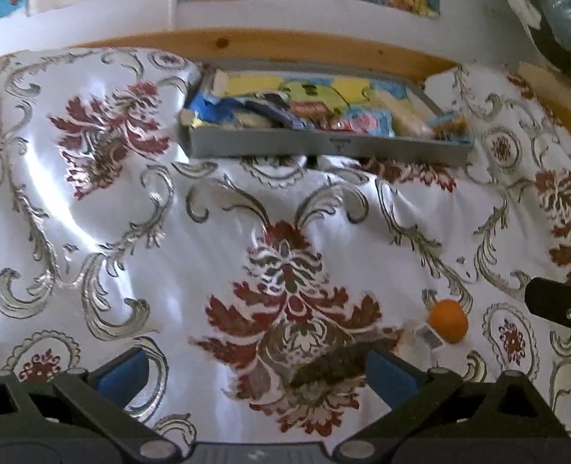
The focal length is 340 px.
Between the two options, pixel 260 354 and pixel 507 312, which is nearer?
pixel 260 354

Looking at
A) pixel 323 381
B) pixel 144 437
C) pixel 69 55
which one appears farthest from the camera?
pixel 69 55

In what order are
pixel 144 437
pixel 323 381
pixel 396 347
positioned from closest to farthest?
pixel 144 437 < pixel 323 381 < pixel 396 347

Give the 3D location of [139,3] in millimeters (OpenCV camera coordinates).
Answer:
(-256, -437, 488)

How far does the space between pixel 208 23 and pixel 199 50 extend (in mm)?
87

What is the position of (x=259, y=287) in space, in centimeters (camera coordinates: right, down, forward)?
(-2.1, 4.5, 27.7)

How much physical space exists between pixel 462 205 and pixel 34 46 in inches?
30.83

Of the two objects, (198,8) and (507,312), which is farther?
(198,8)

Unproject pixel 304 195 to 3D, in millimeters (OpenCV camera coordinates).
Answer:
(16, -31, 290)

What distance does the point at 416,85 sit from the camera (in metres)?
0.554

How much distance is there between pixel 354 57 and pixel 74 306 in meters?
0.581

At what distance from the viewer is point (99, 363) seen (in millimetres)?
189

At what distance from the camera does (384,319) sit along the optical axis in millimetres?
277

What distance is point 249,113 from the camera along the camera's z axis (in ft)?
1.288

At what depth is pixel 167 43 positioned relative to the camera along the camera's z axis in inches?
19.37

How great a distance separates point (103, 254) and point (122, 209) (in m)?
0.045

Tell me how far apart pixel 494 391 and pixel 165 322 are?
0.224 metres

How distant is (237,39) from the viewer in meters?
0.513

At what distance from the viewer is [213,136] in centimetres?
36.2

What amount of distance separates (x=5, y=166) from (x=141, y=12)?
0.427 metres

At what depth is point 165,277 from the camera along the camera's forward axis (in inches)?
10.66

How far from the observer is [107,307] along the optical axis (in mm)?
232

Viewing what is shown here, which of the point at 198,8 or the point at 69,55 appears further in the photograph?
the point at 198,8
